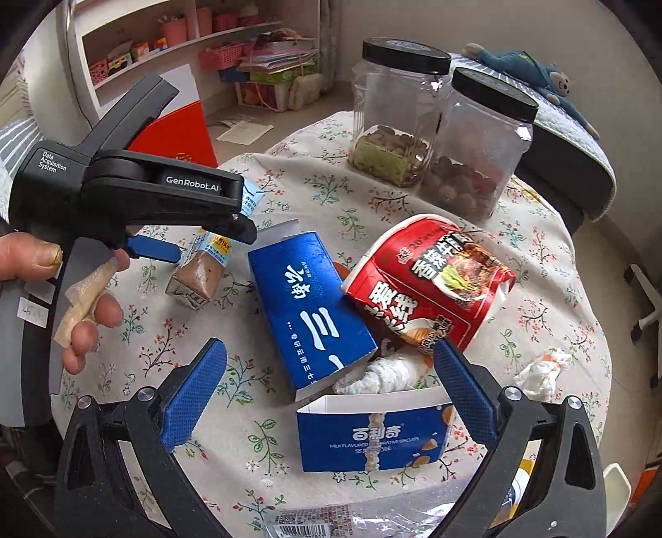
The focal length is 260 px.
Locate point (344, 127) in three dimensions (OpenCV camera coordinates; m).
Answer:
(0.021, -0.223, 0.355)

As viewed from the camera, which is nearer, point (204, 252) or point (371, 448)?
point (371, 448)

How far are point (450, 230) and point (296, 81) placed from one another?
1060 millimetres

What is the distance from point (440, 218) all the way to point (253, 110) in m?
1.176

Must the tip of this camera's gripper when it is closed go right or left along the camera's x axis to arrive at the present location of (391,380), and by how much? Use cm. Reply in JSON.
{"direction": "right", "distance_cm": 3.4}

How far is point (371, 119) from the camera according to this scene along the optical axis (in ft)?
0.770

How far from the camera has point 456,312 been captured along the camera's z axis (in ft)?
0.431

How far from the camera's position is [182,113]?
44.0cm

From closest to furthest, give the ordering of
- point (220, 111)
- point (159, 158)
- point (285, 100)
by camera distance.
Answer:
point (159, 158), point (285, 100), point (220, 111)

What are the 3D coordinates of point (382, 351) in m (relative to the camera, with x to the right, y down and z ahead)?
(0.033, 0.051, 0.155)

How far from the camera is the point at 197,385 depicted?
80mm

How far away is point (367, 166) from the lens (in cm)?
28.8

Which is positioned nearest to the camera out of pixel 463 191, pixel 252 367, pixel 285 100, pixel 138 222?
pixel 138 222

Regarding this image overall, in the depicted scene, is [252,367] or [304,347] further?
[252,367]

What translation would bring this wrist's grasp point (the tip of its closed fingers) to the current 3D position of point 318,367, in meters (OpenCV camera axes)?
(-0.009, 0.019, 0.010)

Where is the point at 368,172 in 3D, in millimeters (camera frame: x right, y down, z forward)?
(45, -119, 295)

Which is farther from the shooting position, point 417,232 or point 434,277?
point 417,232

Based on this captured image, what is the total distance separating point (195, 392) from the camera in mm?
78

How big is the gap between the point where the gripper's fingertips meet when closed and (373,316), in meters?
0.038

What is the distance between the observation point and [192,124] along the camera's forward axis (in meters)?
0.481

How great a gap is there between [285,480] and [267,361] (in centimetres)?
9.2

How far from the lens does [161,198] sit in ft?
0.307

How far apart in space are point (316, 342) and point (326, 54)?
1.283 metres

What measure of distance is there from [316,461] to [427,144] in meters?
0.297

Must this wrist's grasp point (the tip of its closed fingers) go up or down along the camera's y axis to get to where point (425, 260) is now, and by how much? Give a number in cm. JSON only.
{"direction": "up", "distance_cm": 4.3}

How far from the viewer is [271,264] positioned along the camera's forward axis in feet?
0.579

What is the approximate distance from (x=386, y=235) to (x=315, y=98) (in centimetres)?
117.6
